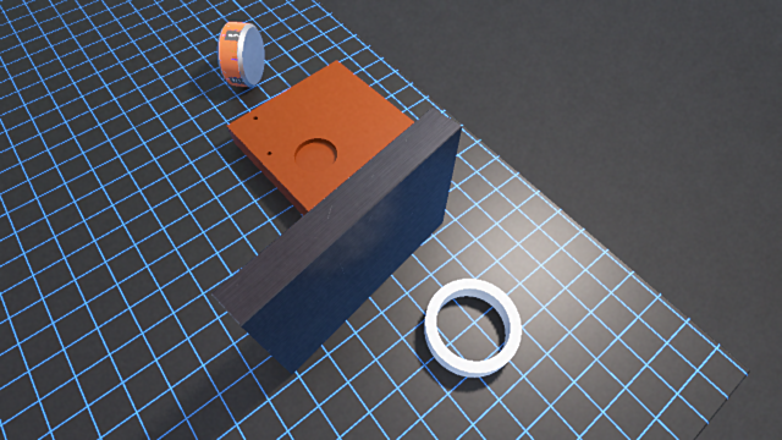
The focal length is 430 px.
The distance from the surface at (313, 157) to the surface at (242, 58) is 175 millimeters.
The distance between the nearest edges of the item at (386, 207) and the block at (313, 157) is 62 millimeters.
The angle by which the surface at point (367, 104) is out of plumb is 90°.
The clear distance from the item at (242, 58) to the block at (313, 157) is 54 millimeters.
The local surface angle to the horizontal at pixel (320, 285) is 90°.
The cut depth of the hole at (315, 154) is 8 millimeters.
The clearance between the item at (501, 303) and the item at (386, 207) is 56 millimeters.
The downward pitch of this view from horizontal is 60°.
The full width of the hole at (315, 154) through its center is 53 millimeters.
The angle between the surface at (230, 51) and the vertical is 45°.
